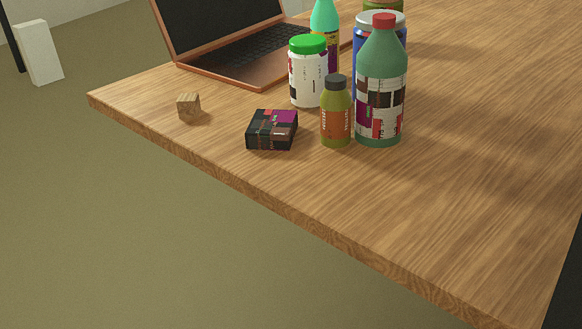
(1) Compute the depth of the spot at pixel (x=358, y=82) in camera coordinates.
Solution: About 26.5 inches.
(2) what is distance of the laptop near (x=233, y=39) to the camera
Solution: About 42.9 inches.
(3) camera to the spot at pixel (x=77, y=284) distance pls
Solution: About 67.1 inches.
(4) Find the depth of the bottle near (x=335, y=112).
Solution: About 26.7 inches.
(5) Need to know the nearer one: the jar near (x=307, y=69) or the spot at pixel (x=73, y=177).
Solution: The jar near (x=307, y=69).
(6) How far is it from the laptop near (x=233, y=39) over to the bottle near (x=335, y=112)?
Solution: About 19.6 inches.
